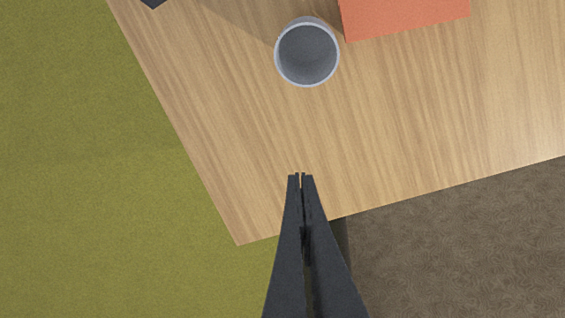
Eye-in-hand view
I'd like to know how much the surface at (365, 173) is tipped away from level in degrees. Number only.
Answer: 0
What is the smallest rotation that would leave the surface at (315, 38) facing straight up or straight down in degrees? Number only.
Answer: 0
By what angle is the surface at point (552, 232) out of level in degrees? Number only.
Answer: 90
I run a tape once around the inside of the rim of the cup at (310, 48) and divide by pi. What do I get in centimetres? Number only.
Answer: 5.2
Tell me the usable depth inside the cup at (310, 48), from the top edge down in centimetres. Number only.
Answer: 5.1
